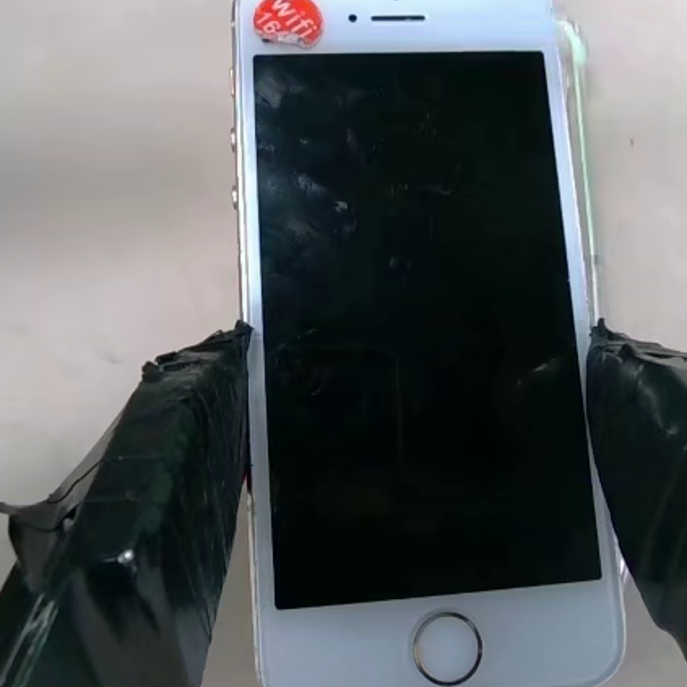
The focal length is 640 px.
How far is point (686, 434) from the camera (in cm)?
6.7
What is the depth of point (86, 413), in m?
0.112
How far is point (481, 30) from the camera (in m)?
0.111
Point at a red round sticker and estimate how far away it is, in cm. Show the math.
Pixel: (286, 18)
Edge pixels: (254, 13), (323, 23)
Size in the image = √((323 - 254)² + (23 - 13)²) = 70 px
Physical size ≈ 1.2 cm
Distance = focal length · physical size / size in the image = 640 · 1.2 / 70 = 11.0 cm
